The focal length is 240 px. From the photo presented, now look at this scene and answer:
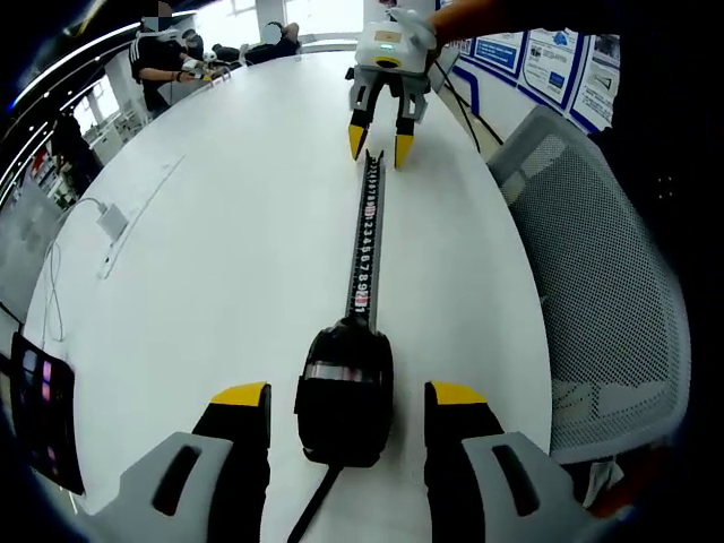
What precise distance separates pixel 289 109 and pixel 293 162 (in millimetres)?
258

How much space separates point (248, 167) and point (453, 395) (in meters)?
0.379

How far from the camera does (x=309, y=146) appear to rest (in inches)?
13.54

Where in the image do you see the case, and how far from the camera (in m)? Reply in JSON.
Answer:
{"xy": [345, 386], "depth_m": 0.091}

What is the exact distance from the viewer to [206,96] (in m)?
0.652

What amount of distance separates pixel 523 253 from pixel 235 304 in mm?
331

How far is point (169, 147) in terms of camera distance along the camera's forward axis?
0.406m

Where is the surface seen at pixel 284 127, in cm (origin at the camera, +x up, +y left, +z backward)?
(28.9, 13.9, -39.0)

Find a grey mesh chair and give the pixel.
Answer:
(587, 260)

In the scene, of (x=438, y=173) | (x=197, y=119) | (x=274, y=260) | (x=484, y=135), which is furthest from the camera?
(x=484, y=135)

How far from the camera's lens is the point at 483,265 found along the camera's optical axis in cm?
23.8

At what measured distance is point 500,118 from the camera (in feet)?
6.014

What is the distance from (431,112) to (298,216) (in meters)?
0.427

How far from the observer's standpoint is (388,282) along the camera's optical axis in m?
0.227

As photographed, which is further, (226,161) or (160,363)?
(226,161)

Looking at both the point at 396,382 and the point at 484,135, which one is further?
the point at 484,135

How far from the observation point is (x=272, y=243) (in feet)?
0.798

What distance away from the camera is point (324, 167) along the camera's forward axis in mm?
311

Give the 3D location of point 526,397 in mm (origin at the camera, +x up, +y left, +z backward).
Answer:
(-121, -169, -168)
